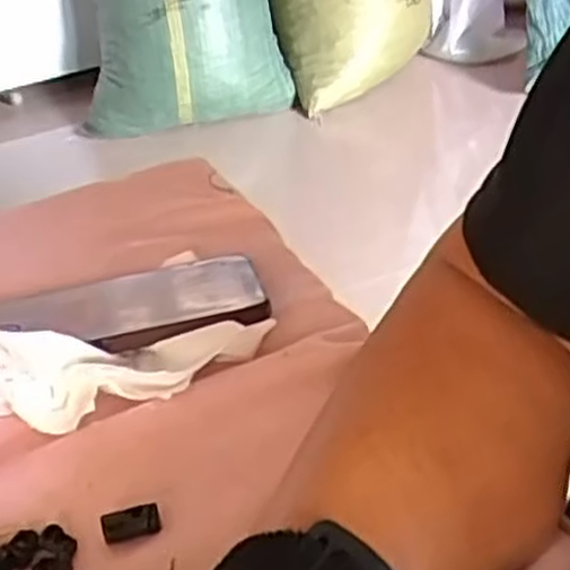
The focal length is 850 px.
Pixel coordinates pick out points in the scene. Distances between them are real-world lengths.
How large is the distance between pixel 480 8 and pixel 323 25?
1.360 ft

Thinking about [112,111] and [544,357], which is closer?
[544,357]

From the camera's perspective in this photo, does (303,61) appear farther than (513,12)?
No

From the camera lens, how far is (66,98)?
1.897 metres

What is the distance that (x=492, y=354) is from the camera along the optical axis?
0.314 m

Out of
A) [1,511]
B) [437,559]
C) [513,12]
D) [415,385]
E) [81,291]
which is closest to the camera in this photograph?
[437,559]

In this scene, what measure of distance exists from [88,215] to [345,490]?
0.299m

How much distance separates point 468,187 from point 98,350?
1.777m

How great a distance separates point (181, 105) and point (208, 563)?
1.456 metres

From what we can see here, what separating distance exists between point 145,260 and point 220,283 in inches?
2.49

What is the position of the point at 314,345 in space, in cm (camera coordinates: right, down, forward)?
(1.3, 2.8, 39.8)

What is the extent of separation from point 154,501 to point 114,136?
1499 millimetres

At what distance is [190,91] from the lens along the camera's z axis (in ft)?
5.511

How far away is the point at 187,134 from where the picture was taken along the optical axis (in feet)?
5.725

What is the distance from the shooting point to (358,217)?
1.931m

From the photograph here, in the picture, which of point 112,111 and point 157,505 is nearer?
point 157,505

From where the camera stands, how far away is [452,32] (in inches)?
73.79

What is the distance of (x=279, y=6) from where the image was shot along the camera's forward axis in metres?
1.718

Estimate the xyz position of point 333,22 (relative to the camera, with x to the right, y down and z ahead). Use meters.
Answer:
(0.099, -0.533, 1.704)

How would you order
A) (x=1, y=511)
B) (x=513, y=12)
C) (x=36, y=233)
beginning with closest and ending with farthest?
(x=1, y=511), (x=36, y=233), (x=513, y=12)

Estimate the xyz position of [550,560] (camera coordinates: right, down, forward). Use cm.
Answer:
(9.6, 9.9, 31.9)

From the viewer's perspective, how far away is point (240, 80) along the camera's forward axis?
67.52 inches

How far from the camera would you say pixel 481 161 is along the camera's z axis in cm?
210.0
